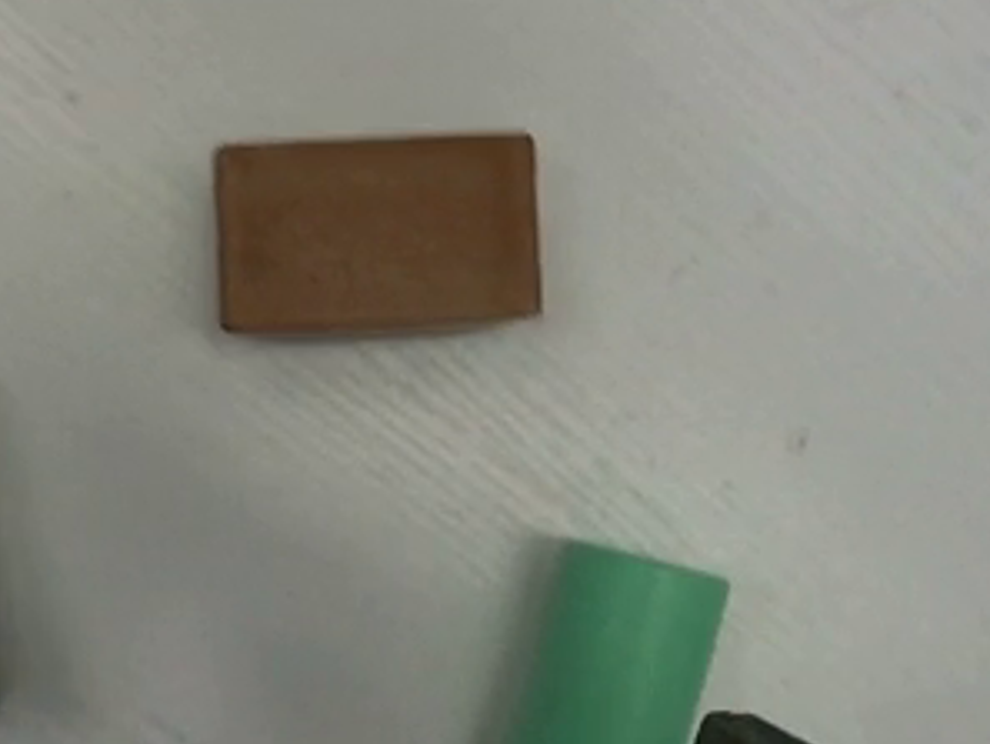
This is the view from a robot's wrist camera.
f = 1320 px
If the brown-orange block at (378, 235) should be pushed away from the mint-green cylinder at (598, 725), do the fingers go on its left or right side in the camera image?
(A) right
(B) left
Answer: A
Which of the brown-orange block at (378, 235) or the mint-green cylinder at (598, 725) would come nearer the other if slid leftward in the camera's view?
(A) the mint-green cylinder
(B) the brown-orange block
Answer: A
